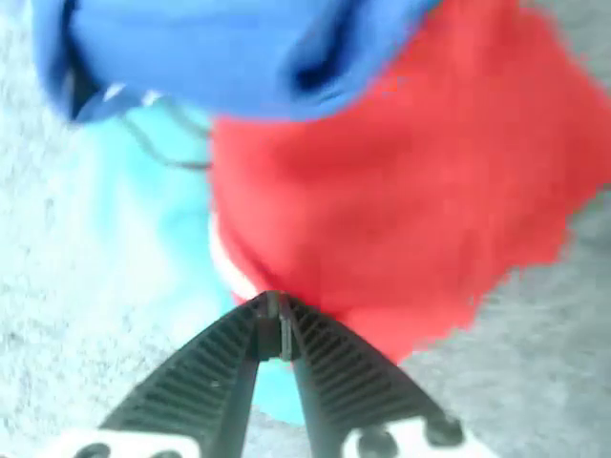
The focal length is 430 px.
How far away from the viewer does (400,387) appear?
0.089 meters

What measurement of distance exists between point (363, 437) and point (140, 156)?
12.6 centimetres

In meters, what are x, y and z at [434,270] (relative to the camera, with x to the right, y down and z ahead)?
(0.040, 0.012, 0.132)

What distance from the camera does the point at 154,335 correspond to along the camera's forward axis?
22.3 cm

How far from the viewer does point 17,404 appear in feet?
0.787

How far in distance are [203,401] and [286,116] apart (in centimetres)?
5.9

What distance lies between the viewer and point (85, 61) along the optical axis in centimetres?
12.3

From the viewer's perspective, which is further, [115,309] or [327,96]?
[115,309]

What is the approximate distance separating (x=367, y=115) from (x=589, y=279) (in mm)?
138

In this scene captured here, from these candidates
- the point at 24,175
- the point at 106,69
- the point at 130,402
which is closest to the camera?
the point at 130,402

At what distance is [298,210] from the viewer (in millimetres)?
128

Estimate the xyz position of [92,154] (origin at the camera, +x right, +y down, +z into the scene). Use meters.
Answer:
(-0.081, -0.029, 0.165)

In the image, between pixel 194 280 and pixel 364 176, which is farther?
pixel 194 280

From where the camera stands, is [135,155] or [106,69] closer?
[106,69]

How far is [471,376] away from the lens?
20.9cm

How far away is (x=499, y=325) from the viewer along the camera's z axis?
202mm

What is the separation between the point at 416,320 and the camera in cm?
13.9

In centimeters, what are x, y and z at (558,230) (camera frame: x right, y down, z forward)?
(10.9, 0.0, 18.6)

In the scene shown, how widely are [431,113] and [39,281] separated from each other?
0.207 meters

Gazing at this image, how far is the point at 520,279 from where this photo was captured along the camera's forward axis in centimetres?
19.7

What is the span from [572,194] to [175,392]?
0.563 ft

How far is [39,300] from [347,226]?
18.3 centimetres

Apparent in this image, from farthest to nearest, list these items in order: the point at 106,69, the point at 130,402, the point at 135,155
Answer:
1. the point at 135,155
2. the point at 106,69
3. the point at 130,402
